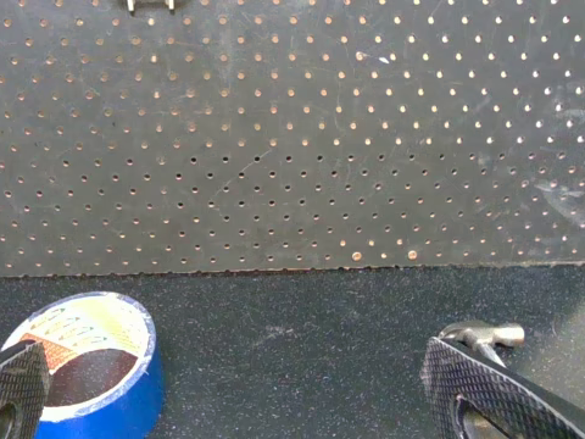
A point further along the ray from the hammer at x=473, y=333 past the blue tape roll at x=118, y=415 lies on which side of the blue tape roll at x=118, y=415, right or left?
Left
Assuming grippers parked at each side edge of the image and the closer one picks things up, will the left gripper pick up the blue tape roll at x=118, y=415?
Yes
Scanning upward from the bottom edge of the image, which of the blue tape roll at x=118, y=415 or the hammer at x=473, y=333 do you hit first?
The blue tape roll
